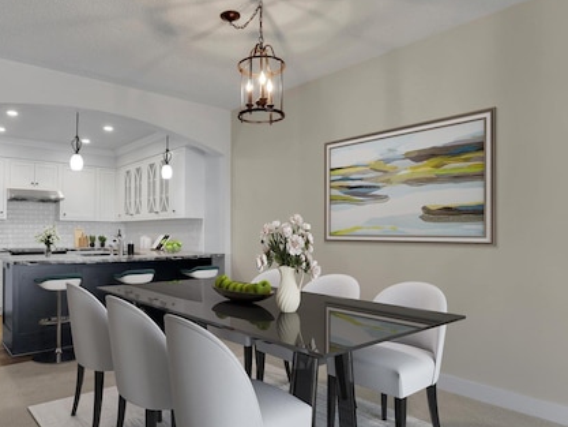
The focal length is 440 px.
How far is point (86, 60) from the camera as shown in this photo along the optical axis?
3669 mm

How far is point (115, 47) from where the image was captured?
3.44m

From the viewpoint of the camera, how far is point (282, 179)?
465 cm

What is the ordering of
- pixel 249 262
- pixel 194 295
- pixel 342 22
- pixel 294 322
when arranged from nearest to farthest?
pixel 294 322
pixel 194 295
pixel 342 22
pixel 249 262

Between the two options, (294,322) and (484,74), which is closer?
(294,322)

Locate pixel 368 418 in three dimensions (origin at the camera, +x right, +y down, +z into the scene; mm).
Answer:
(519, 1287, 2789)

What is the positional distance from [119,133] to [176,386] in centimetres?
513

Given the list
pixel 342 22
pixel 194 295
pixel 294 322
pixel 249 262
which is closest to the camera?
pixel 294 322

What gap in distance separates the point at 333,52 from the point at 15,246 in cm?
558

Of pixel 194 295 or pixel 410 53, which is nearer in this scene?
pixel 194 295

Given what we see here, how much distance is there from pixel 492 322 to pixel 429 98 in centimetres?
171

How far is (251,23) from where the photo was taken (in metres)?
3.17

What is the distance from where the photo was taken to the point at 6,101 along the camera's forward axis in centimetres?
358

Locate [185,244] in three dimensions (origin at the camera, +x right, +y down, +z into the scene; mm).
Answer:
(-1412, 449, 6093)

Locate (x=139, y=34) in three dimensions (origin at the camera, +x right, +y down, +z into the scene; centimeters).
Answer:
(-111, -136, 326)

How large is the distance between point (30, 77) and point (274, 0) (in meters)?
2.35

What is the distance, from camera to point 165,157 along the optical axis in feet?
18.5

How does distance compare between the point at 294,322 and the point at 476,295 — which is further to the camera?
the point at 476,295

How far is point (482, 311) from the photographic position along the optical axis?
10.7 feet

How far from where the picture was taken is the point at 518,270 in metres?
3.12

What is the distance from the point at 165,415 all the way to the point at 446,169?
2643mm

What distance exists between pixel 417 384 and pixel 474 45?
2407 mm

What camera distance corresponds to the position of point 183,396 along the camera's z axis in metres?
1.59
